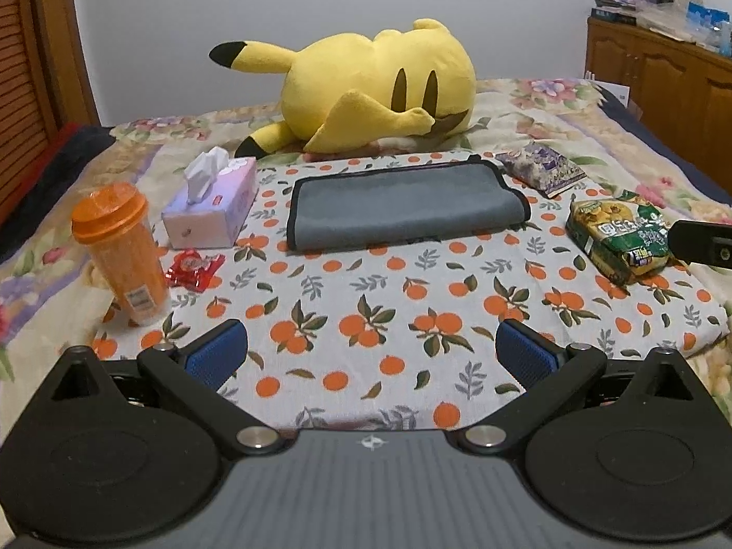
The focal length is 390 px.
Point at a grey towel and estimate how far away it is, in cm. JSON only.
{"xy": [401, 205], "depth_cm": 49.0}
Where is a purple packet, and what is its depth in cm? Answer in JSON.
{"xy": [542, 169], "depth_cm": 53.8}
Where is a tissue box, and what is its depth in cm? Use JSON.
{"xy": [212, 205], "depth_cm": 42.8}
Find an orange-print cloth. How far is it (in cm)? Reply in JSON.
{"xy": [371, 320], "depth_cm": 34.9}
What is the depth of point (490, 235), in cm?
45.0
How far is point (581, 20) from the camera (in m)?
1.56
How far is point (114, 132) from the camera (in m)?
0.81
